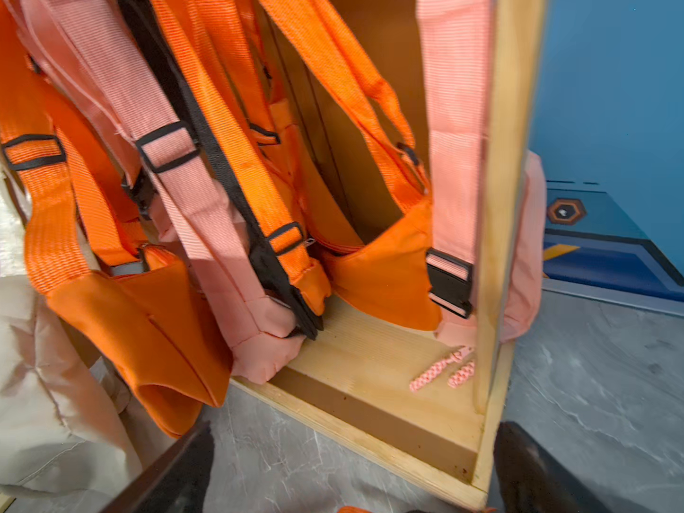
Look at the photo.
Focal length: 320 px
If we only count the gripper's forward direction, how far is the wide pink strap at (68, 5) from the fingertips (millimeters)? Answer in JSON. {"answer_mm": 203}
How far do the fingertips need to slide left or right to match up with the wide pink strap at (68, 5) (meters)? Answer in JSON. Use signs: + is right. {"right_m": -0.198}
